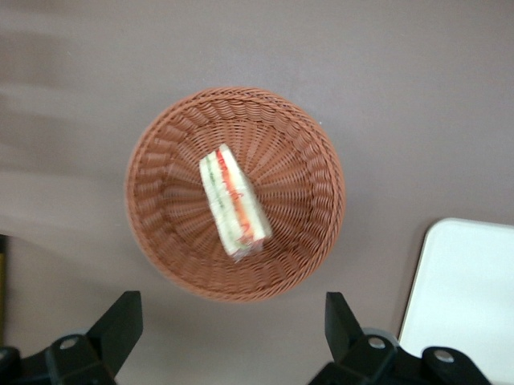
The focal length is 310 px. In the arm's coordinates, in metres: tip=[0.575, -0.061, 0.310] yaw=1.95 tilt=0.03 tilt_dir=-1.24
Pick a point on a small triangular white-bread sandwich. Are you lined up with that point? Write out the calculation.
Small triangular white-bread sandwich: at (233, 204)
Where the gripper would land: (252, 214)
Error right in the picture ≈ -0.023 m
Error up in the picture ≈ 0.010 m
Picture right, in the arm's axes = (cos(yaw), sin(yaw)) = (cos(1.95), sin(1.95)) = (-0.370, 0.929)
Picture up, in the arm's axes = (-sin(yaw), cos(yaw)) = (-0.929, -0.370)
Move = error right * picture right + error up * picture up = -0.023 * (-0.370, 0.929) + 0.010 * (-0.929, -0.370) = (-0.001, -0.025) m
Goal = tip + move = (0.575, -0.061) + (-0.001, -0.025) = (0.574, -0.086) m
Distance to move = sqrt((-0.001)^2 + (-0.025)^2) = 0.025 m
Lined up (within 0.02 m)? 0.025 >= 0.02, so no
